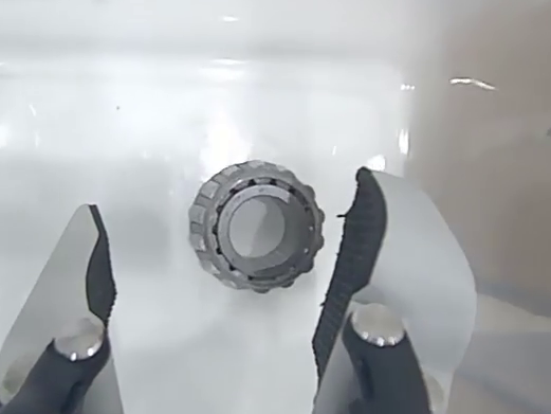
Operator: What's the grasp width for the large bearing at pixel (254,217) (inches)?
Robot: 1.4 inches wide.
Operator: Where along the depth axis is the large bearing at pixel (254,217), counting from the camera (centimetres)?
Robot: Roughly 14.2 centimetres from the viewpoint.
